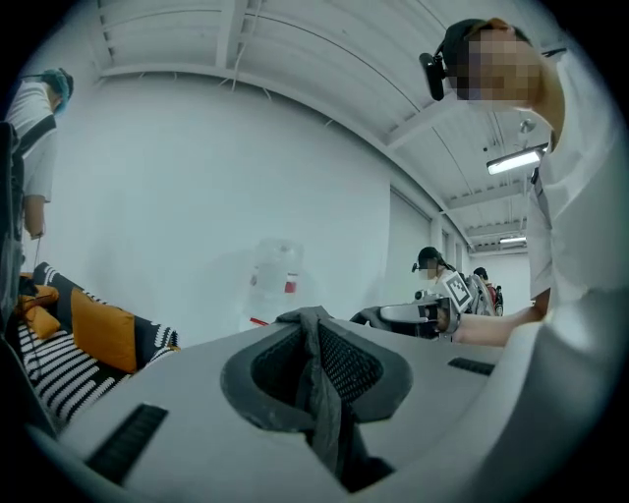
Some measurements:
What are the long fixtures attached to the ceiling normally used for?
Lighting the room.
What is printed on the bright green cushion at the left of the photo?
The cushion is orange, not green.
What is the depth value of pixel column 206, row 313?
I'd say 77.7 centimetres.
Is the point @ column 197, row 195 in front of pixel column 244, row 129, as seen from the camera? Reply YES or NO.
YES
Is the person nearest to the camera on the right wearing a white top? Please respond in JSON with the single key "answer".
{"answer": "yes"}
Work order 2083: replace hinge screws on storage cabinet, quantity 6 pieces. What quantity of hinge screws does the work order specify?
The work order specifies 6 pieces.
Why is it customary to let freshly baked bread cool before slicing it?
Cooling allows the crumb to set, so that the bread slices cleanly without becoming gummy.
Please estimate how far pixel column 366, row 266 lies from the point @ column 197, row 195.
Approximately 149.2 centimetres.
